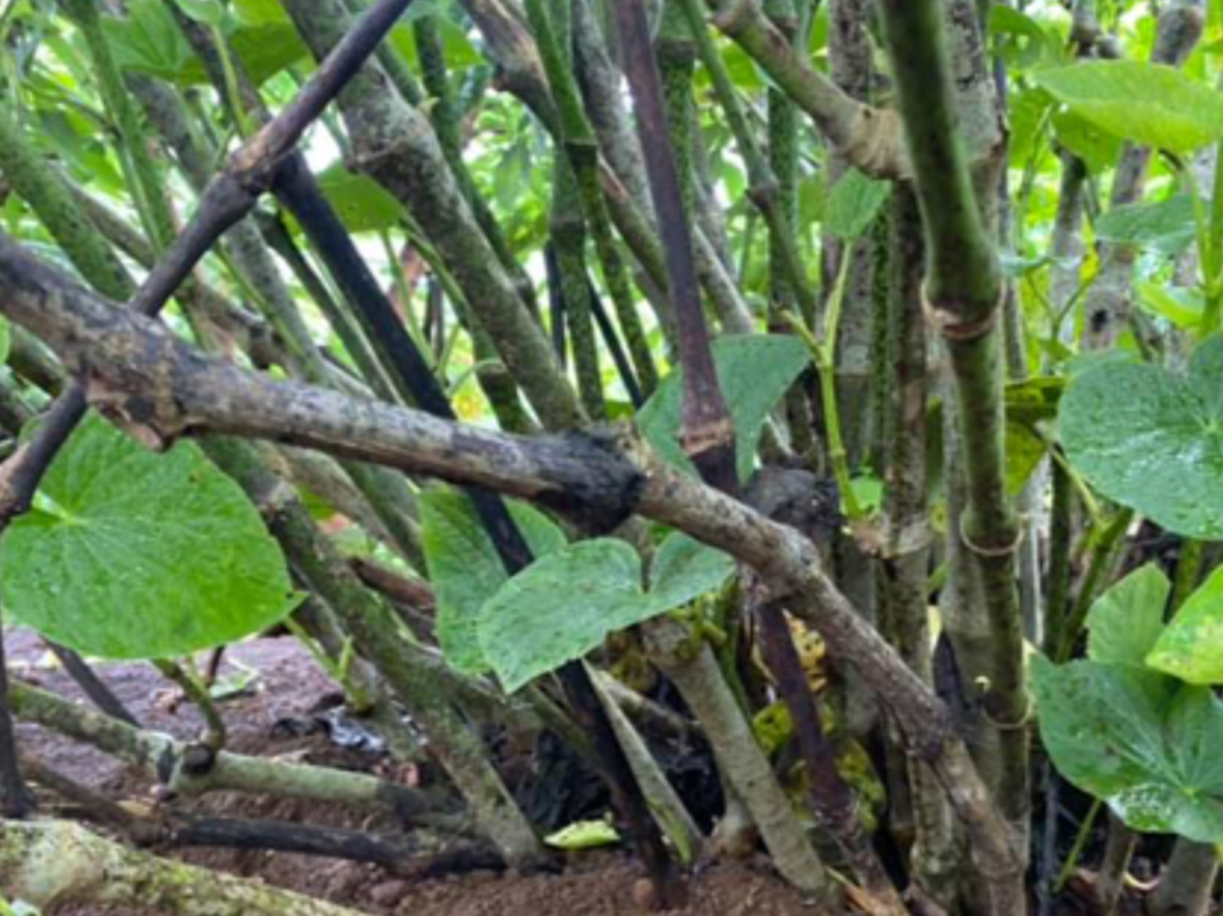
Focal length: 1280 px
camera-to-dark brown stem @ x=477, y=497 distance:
73.1 centimeters
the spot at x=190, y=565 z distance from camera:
65.9 centimeters
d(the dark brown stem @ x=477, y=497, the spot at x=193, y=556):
15.1 centimeters
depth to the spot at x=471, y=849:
106.5 centimeters
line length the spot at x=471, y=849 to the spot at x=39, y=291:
73.0 centimeters
